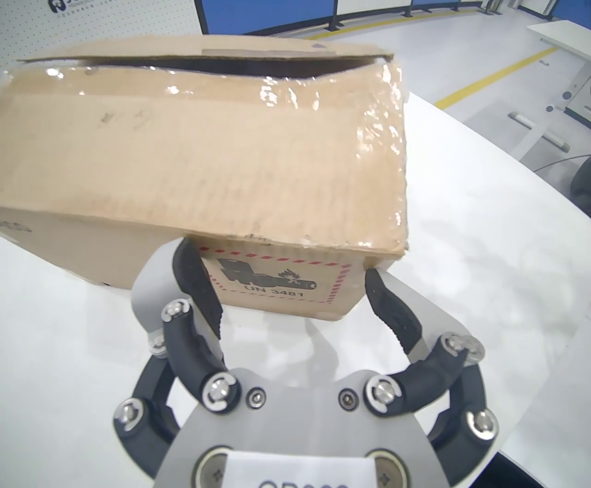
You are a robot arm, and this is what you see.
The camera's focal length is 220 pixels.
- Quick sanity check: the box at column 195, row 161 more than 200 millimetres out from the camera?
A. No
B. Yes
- A
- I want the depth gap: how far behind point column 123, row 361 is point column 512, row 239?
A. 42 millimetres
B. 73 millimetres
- B
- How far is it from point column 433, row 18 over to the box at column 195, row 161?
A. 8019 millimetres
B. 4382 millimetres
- B
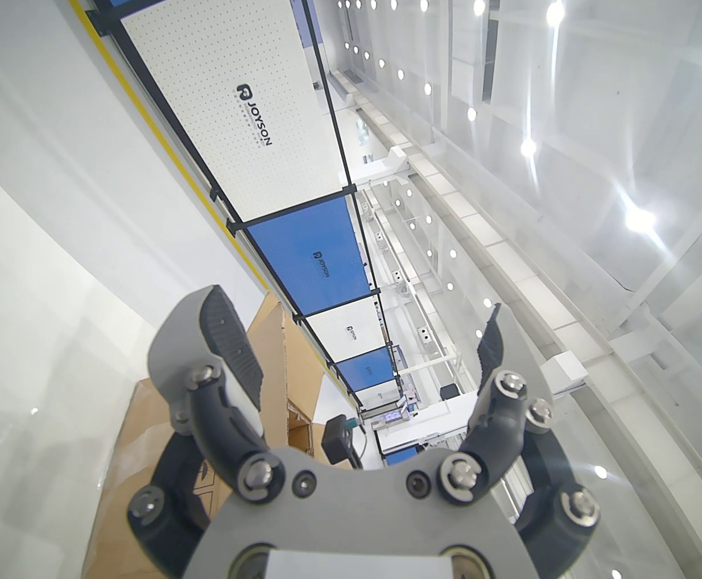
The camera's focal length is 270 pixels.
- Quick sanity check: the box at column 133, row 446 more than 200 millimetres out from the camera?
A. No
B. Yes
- B
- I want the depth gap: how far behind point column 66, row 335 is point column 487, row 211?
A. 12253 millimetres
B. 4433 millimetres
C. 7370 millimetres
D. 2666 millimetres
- C
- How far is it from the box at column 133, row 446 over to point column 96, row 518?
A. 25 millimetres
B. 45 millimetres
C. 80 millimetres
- C
